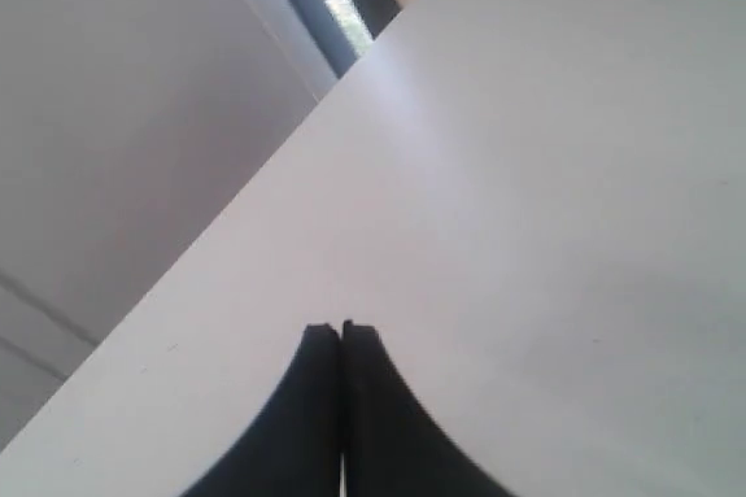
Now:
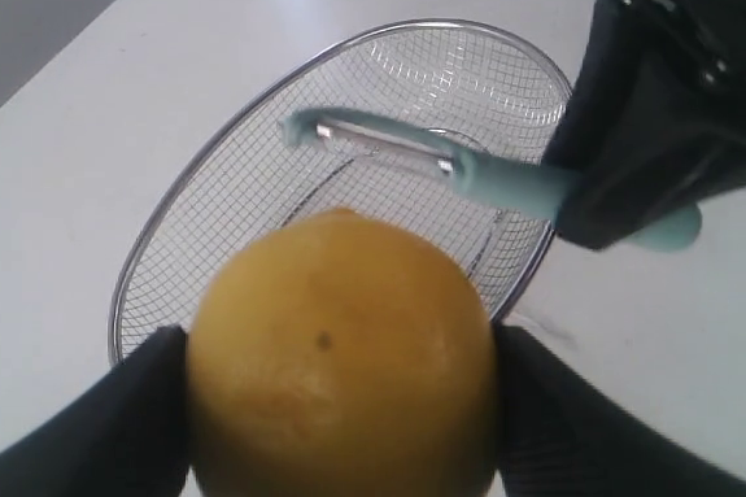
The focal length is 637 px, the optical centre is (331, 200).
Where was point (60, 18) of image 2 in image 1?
[150, 221]
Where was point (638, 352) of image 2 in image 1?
out of view
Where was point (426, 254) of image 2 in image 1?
moved
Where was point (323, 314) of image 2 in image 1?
out of view
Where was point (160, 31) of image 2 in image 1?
[187, 324]
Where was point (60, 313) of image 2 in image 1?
out of view
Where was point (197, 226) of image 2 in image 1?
out of view
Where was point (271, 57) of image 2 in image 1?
hidden
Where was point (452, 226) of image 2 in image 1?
out of view
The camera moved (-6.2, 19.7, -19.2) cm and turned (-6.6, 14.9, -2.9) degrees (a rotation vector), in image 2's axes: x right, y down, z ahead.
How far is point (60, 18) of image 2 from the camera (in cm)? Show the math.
Same point in image 1: (150, 221)
Lens distortion: small
Corrected for the turn = (150, 221) rotated by (6.6, -14.9, 2.9) degrees = (-48, 130)
Disparity in y = 130 − 18 = 112 px
Pixels from centre = 130 − 200 = -70 px
Depth = (focal length × move down − pixels from centre × move ahead) ÷ disparity = (637 × 19.7 − (-70) × (-19.2)) ÷ 112 = (12548.9 − 1344) ÷ 112 = 11204.9 ÷ 112 = 100.0 cm
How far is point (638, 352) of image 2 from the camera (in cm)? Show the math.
Same point in image 1: out of view, so can't triangulate
Estimated depth ≈ 32.8 cm
